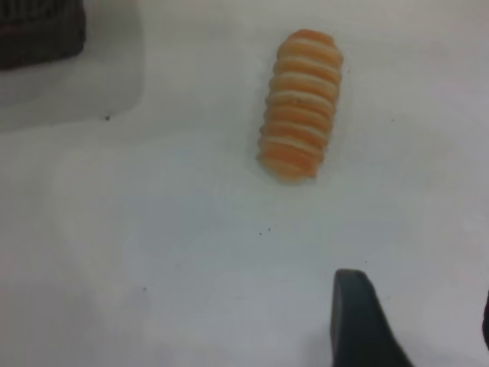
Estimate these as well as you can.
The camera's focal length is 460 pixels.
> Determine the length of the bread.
About 0.145 meters.
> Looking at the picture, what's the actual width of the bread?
About 0.063 meters.
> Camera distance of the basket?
About 0.454 meters.
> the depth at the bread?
About 0.408 meters.
